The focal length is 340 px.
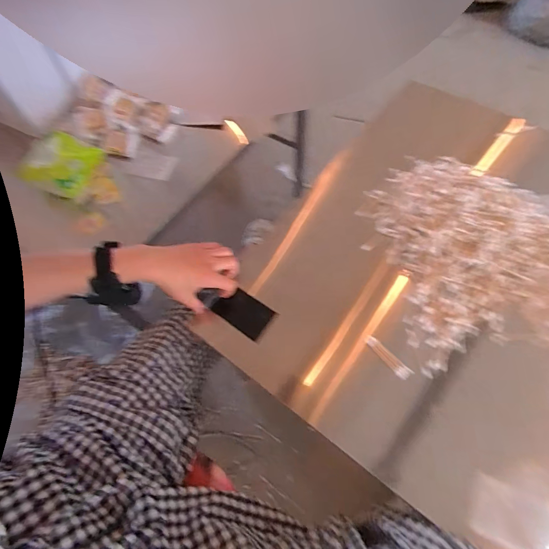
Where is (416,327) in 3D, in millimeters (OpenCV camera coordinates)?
(223, 83, 526)

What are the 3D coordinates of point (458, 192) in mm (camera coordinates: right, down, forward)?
(313, -139, 570)

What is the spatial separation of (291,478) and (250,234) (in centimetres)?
74.8

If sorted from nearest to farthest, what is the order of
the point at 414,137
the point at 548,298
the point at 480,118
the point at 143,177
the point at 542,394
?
the point at 542,394 < the point at 548,298 < the point at 143,177 < the point at 480,118 < the point at 414,137

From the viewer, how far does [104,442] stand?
426mm

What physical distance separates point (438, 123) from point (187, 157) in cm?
65.3

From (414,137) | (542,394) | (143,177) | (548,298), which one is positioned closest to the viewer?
(542,394)

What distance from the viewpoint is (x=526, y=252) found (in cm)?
56.5

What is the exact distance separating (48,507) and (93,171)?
25.06 inches

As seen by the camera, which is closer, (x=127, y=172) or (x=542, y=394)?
(x=542, y=394)

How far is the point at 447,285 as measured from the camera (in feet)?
1.792

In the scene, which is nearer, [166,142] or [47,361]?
[166,142]

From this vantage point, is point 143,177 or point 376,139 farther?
point 376,139

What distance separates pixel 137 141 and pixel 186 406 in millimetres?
594

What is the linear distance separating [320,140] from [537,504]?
984 mm

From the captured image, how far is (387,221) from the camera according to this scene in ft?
1.993

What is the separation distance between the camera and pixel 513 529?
412mm

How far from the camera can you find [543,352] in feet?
1.637

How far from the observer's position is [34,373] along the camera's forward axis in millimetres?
888

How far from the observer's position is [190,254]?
49.6 cm

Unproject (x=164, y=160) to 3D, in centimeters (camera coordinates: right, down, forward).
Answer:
(-24.6, -25.5, 75.1)

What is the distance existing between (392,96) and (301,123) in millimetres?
272

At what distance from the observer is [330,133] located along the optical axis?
1042 mm
